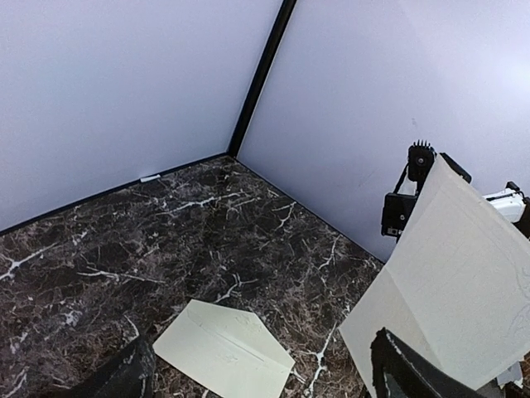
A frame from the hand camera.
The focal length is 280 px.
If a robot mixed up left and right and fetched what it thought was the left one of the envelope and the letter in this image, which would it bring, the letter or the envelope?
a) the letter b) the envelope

a

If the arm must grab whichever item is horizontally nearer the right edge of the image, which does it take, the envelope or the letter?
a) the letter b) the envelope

a

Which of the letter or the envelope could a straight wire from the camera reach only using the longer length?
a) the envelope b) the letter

a

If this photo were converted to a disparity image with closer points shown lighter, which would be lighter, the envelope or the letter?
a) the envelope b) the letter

b

